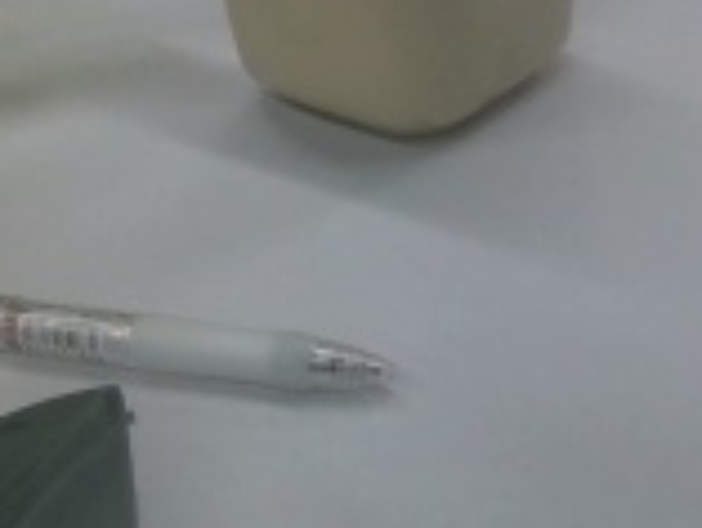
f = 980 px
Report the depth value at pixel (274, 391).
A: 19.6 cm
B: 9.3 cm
A

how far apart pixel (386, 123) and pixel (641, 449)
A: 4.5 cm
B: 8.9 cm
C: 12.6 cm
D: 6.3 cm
C

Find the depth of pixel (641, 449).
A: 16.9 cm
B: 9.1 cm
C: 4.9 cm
A

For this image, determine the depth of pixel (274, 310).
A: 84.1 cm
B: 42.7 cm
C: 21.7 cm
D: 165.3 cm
C

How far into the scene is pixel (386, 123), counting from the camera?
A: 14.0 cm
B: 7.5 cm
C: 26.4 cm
C

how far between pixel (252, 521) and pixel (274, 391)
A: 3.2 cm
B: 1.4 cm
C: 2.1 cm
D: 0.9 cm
A

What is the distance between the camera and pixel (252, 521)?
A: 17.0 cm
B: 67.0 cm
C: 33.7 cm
A

